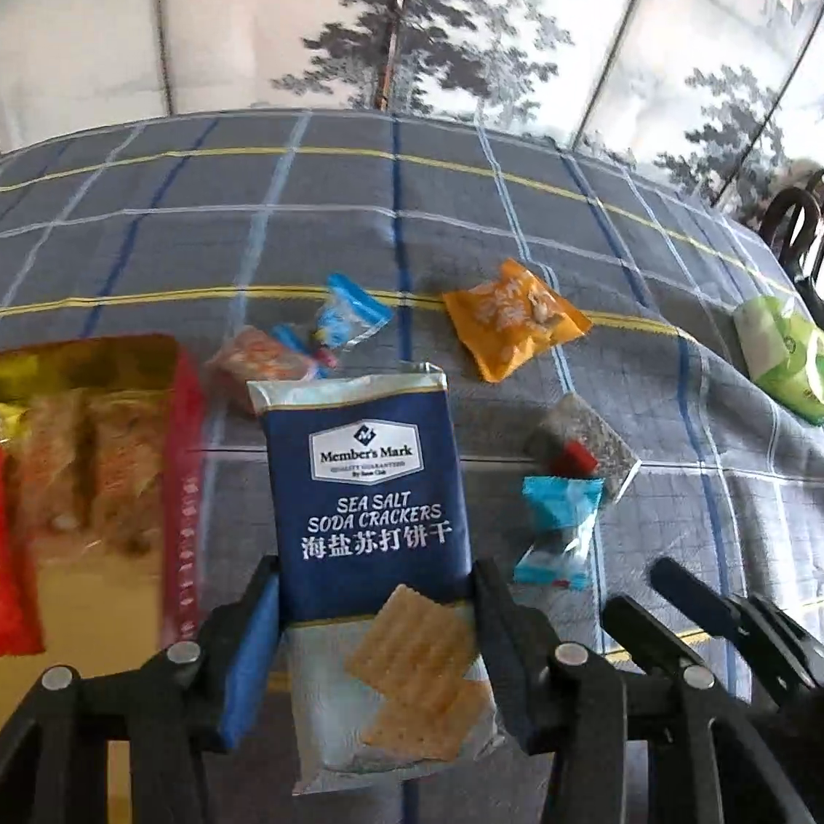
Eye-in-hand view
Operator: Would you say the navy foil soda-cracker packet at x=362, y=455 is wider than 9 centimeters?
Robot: No.
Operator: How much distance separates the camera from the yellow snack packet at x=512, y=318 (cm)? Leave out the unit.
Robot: 24.7
